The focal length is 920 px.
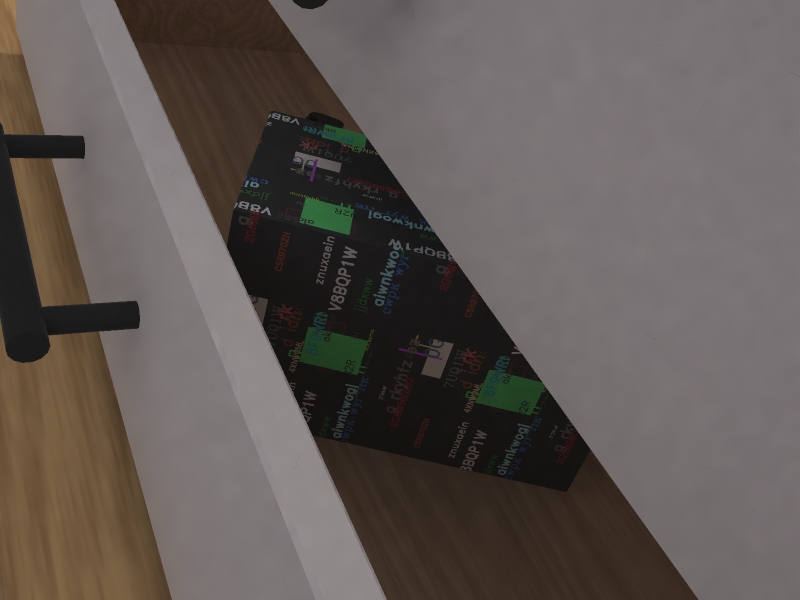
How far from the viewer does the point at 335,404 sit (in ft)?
0.961

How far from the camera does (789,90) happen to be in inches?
5.24

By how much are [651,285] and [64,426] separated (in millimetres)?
207

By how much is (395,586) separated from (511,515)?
5.2 centimetres

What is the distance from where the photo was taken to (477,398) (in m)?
0.288

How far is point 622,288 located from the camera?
16.7 cm

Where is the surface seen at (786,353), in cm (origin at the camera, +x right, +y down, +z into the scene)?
(5.7, 0.8, 13.6)

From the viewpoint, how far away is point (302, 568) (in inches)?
6.19

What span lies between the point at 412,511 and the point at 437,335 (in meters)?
0.058

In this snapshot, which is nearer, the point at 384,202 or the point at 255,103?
the point at 384,202

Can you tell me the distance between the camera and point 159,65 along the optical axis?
0.480m

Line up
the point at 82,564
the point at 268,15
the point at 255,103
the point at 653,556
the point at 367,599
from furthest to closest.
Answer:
the point at 268,15
the point at 255,103
the point at 653,556
the point at 82,564
the point at 367,599

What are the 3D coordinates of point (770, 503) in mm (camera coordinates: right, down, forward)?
(57, 31, 141)

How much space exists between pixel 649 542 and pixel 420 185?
153 mm

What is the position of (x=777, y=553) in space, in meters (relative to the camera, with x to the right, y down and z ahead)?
(0.058, 0.039, 0.140)

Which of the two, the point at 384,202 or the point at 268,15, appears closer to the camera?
the point at 384,202

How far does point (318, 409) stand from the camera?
29.5 cm

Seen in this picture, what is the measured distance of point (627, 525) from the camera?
30.8cm

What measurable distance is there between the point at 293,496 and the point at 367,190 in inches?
5.12

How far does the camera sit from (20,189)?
1.268 ft

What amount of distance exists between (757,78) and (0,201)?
0.729ft

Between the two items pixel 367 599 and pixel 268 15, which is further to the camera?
pixel 268 15

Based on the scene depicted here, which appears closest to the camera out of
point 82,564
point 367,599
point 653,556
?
point 367,599
